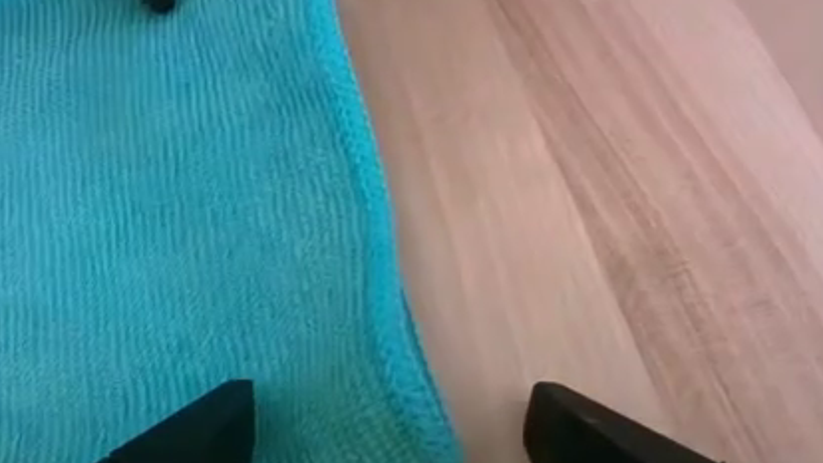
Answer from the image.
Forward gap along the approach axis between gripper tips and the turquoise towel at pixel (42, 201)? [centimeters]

3.9cm

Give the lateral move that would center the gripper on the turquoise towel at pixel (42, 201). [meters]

left: 0.073m

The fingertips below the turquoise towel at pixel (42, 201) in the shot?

yes

